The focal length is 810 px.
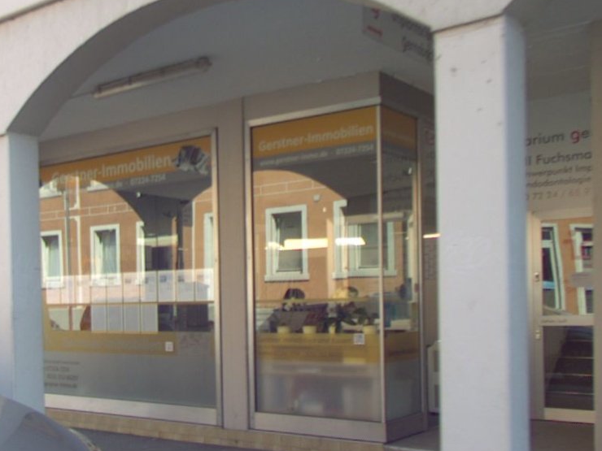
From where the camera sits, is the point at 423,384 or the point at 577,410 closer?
the point at 423,384

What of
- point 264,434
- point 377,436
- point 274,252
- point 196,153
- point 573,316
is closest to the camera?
point 377,436

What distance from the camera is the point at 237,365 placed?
7.95 meters

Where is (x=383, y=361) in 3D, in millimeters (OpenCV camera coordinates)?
(693, 1161, 7374)

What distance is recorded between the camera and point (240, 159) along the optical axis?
318 inches

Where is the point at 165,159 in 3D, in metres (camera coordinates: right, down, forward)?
(-1.43, -0.69, 8.62)

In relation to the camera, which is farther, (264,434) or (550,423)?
(550,423)

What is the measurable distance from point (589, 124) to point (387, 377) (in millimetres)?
3340

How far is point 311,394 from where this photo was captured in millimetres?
7810

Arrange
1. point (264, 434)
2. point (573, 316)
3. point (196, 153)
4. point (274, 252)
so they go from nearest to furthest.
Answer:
point (264, 434)
point (196, 153)
point (274, 252)
point (573, 316)

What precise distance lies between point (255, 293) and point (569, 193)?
3272 mm

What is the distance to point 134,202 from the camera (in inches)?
474

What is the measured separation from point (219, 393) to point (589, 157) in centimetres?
423

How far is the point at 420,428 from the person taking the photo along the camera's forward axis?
306 inches

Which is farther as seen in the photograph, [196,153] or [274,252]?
[274,252]

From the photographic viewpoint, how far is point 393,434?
7209 mm

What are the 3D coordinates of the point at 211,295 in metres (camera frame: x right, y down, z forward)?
(-0.91, 0.68, 8.23)

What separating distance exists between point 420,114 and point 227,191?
2.69 meters

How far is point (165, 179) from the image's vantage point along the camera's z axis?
8620 mm

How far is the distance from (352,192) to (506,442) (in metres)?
4.00

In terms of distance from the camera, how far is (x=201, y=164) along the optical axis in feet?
27.4

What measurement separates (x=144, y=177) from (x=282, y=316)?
2.14 meters

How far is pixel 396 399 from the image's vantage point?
7.37m
